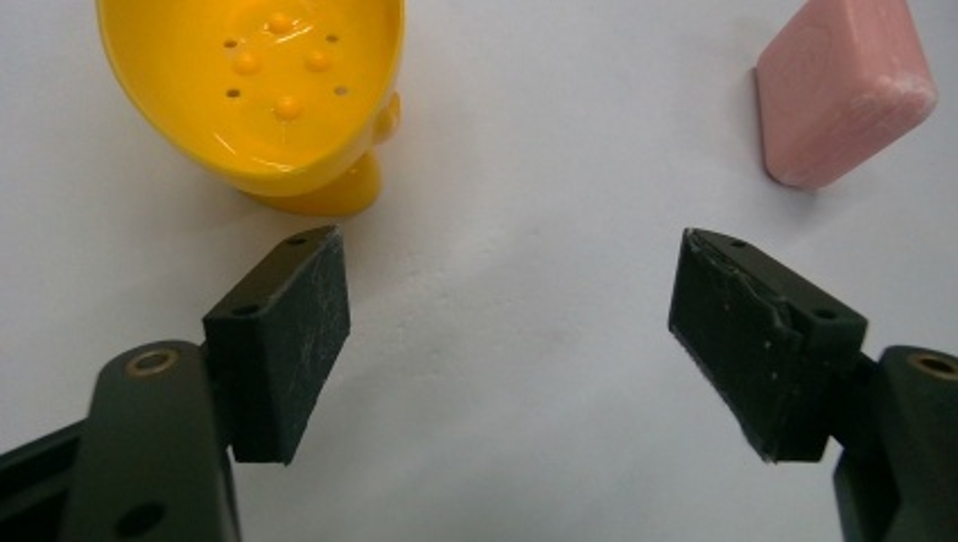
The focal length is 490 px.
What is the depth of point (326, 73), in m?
0.16
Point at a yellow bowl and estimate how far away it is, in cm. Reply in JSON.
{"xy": [258, 77], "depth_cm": 15.2}
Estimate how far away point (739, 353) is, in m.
0.09
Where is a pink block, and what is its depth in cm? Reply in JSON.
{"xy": [846, 84], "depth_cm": 17.2}
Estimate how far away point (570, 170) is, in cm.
18.9
